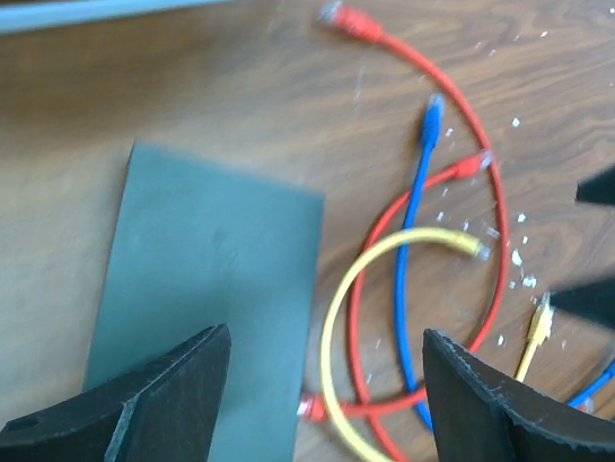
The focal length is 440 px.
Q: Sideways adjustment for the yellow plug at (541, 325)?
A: right: 16.5 centimetres
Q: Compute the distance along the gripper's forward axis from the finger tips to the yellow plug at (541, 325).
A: about 11.9 centimetres
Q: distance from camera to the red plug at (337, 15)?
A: about 28.9 centimetres
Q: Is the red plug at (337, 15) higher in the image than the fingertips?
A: yes
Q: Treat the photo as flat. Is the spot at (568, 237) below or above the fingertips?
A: above
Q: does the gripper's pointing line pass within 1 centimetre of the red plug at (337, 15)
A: no
